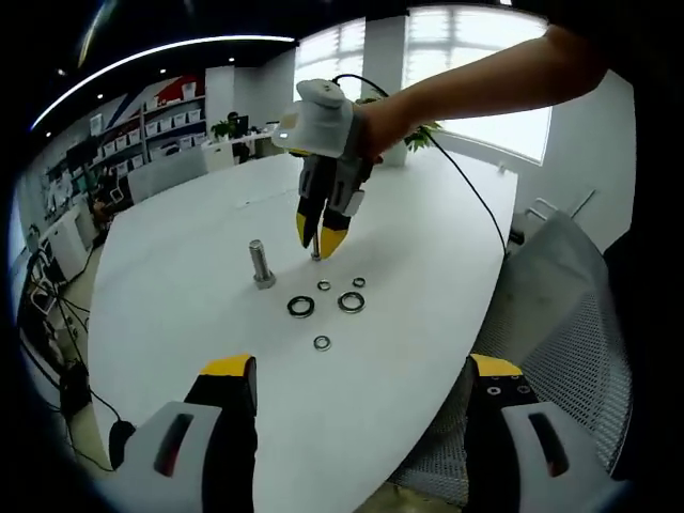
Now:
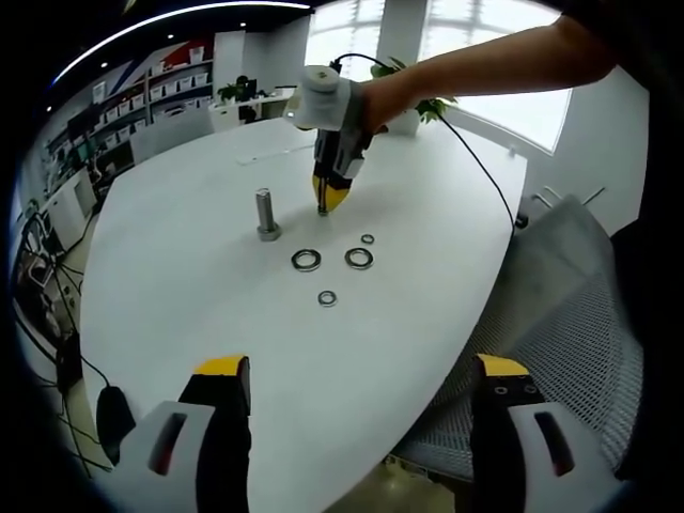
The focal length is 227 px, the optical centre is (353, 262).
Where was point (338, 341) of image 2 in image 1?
[334, 384]
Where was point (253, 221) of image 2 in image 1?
[249, 271]
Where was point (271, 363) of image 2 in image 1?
[272, 407]
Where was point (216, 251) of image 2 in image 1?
[215, 299]
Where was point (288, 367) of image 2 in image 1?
[287, 410]
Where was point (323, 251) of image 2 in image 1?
[316, 297]
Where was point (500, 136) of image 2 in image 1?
[489, 154]
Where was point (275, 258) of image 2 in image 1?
[270, 305]
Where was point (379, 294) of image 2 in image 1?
[373, 336]
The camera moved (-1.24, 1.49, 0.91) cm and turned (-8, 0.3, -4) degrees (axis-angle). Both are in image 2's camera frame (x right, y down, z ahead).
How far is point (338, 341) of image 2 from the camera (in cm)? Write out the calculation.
In image 1: (334, 384)
Lens distortion: too large to triangulate
Depth ≈ 19.4 cm
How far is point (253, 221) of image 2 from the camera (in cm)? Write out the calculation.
In image 1: (249, 271)
Lens distortion: too large to triangulate
Depth ≈ 30.6 cm
